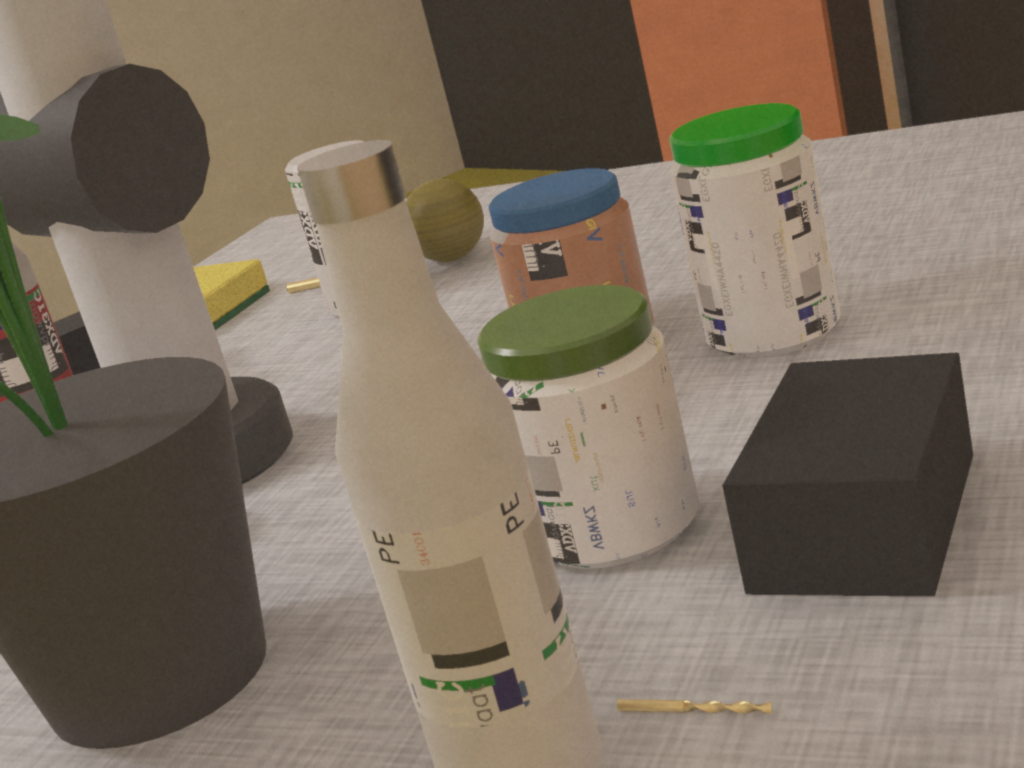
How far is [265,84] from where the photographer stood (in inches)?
183.79

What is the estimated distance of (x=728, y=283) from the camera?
2.631ft

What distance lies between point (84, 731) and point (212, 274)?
645 millimetres

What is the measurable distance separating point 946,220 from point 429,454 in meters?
0.621

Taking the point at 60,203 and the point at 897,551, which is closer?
the point at 897,551

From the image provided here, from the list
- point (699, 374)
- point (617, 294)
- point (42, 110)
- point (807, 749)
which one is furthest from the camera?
point (699, 374)

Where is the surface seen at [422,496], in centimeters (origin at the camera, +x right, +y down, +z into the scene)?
(-2.8, 3.5, 44.7)

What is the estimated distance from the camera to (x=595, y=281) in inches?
33.57

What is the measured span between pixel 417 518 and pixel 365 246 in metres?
0.087

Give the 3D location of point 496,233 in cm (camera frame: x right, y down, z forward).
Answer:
(-0.9, -9.2, 87.3)

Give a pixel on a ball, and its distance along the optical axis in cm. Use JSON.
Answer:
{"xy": [445, 219], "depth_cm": 112.3}

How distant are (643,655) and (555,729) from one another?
0.090 meters

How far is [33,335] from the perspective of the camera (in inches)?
22.81

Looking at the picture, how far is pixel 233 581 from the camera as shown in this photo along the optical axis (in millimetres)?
604

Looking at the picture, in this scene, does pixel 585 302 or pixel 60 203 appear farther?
pixel 60 203

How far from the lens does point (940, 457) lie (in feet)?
1.903

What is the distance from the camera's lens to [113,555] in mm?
555

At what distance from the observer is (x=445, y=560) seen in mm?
455
